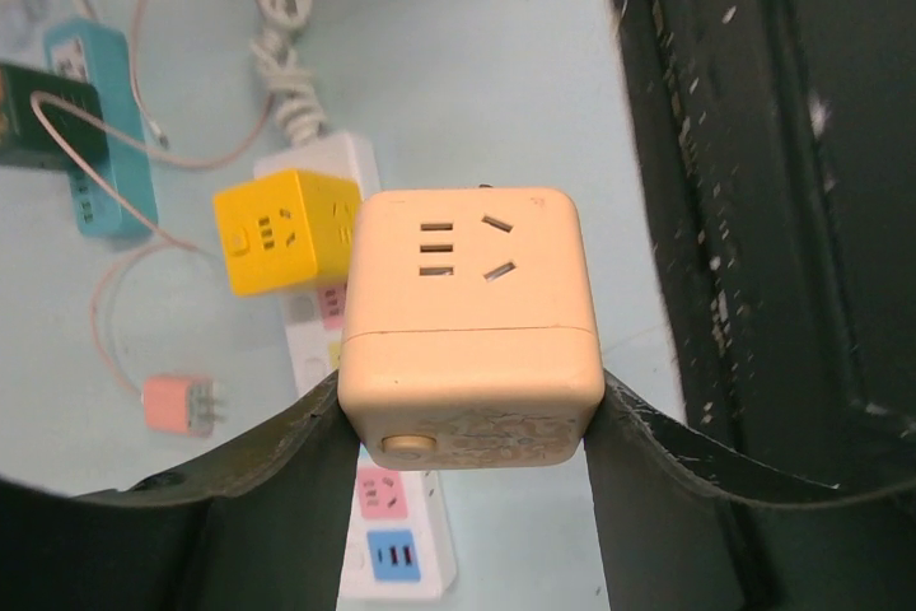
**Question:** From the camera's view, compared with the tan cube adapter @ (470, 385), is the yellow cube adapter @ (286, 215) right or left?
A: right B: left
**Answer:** B

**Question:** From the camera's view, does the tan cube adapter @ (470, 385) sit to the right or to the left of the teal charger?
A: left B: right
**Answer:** B

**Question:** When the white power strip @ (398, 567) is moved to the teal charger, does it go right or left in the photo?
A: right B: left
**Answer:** B

